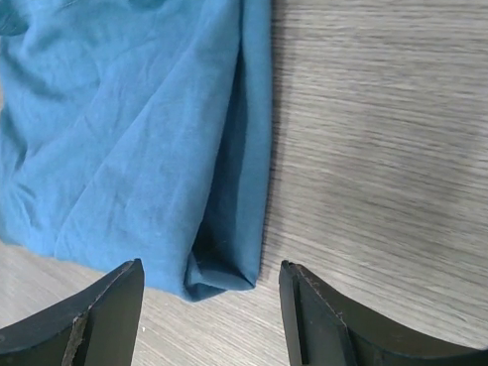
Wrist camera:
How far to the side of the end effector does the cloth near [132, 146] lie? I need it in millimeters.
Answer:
41 mm to the left.
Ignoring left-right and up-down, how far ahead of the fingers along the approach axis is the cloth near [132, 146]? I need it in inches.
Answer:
About 2.8 in.
